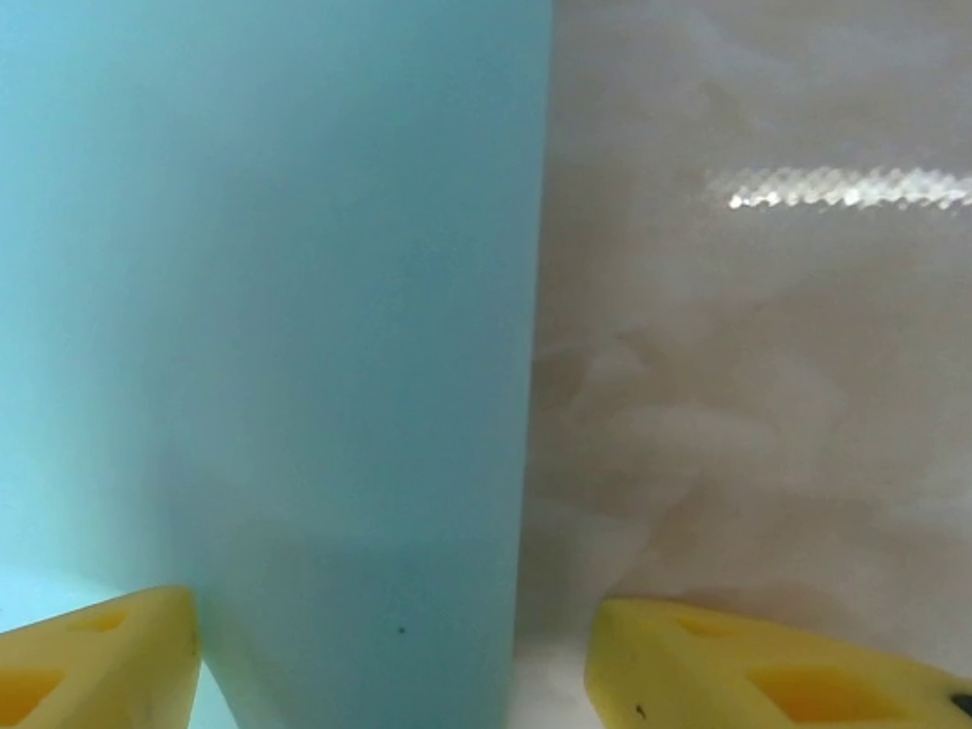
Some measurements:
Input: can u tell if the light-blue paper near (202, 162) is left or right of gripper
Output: left
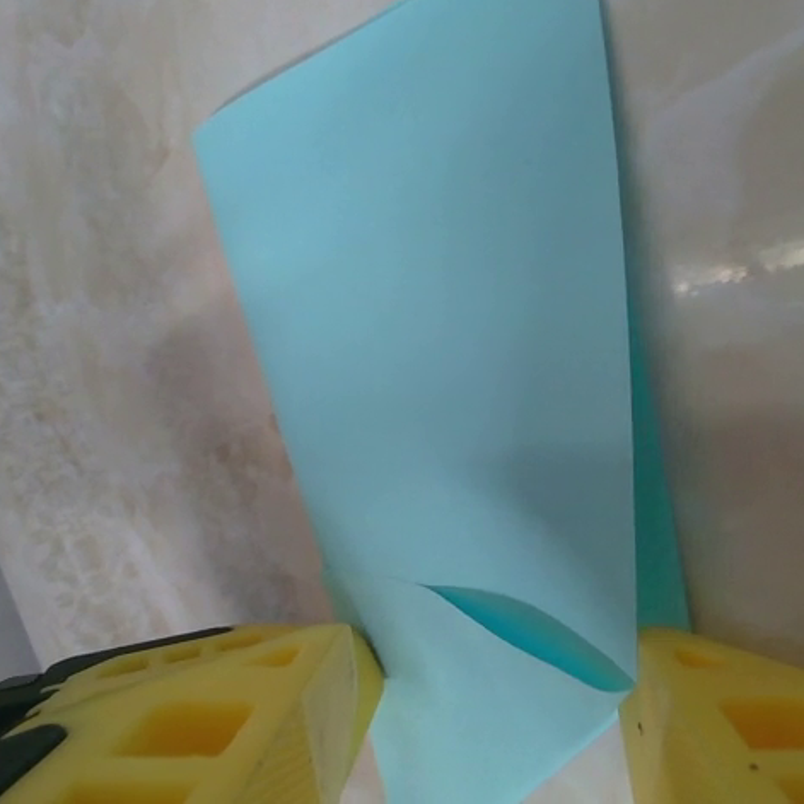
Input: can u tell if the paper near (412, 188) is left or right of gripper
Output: left
